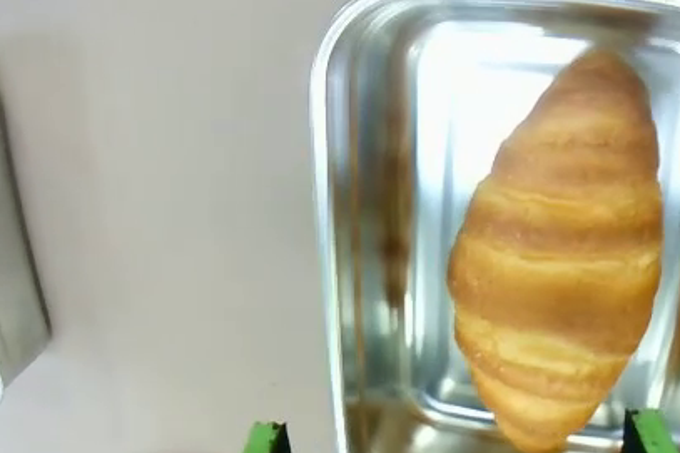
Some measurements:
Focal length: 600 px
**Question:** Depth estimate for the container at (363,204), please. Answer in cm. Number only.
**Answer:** 18.9

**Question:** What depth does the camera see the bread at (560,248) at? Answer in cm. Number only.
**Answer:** 16.7

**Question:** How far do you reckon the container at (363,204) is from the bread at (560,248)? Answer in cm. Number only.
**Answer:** 6.3

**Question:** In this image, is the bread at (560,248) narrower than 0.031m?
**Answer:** No.

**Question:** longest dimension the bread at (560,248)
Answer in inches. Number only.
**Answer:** 4.5

